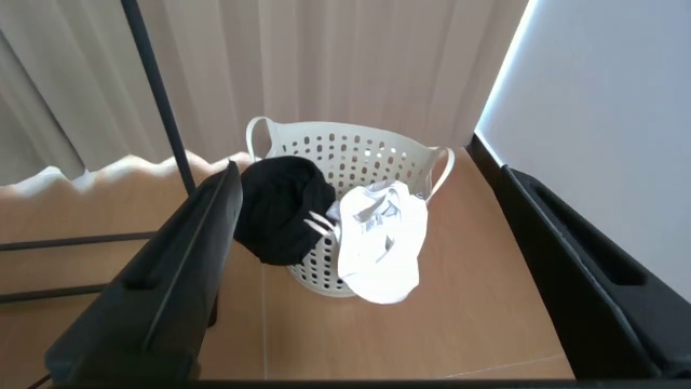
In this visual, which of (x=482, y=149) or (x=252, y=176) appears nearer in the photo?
(x=252, y=176)

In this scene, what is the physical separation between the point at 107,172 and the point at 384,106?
0.967 m

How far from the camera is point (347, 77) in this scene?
1100mm

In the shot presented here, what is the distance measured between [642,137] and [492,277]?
1.629ft

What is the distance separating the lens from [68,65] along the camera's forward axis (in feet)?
3.047

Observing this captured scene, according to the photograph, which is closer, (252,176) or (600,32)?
(252,176)

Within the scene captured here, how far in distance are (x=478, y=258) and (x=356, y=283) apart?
1.861 feet

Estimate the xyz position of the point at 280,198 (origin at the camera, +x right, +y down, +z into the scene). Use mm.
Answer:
(-131, 9, 707)

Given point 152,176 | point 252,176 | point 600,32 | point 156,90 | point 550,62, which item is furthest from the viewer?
point 152,176

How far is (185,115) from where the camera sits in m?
1.085

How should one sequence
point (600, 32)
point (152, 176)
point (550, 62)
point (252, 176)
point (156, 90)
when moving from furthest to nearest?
point (152, 176) → point (550, 62) → point (600, 32) → point (252, 176) → point (156, 90)

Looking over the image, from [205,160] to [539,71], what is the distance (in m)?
1.105

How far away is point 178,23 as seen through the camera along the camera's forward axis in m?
0.887

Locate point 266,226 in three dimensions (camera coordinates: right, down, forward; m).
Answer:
(-0.152, 0.063, 0.675)

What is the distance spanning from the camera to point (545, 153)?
3.413 ft

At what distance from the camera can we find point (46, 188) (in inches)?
44.14

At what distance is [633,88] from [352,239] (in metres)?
0.712

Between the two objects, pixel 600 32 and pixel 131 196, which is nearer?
pixel 600 32

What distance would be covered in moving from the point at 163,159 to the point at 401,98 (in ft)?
2.747

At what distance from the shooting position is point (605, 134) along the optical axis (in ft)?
2.772

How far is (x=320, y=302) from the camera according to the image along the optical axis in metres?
0.914

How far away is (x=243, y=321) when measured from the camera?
0.863 metres

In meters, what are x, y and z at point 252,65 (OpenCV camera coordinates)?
(-0.271, -0.374, 1.016)
